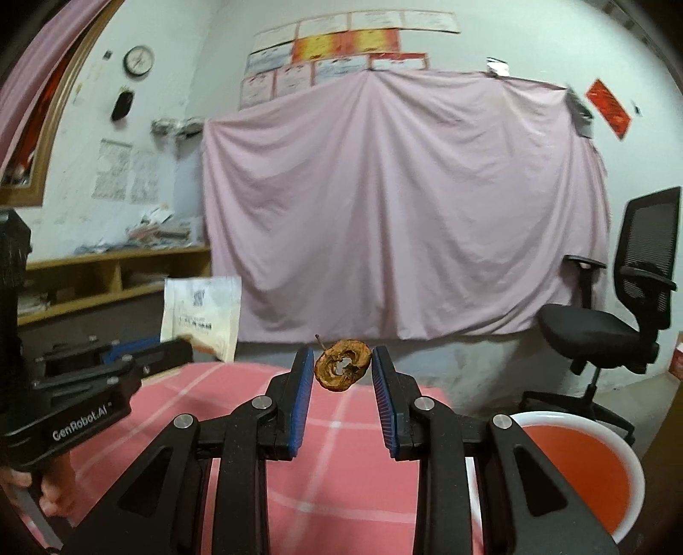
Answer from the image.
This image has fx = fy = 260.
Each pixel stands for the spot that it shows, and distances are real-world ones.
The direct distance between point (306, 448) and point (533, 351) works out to 109.7cm.
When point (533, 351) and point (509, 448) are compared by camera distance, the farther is point (533, 351).
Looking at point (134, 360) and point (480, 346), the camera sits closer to point (134, 360).
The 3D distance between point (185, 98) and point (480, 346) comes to 203.0cm.
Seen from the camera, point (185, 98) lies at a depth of 107.4cm.
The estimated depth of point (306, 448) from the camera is 20.8cm.
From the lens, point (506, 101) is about 74.7cm away.
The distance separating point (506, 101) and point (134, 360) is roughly 134.8cm.
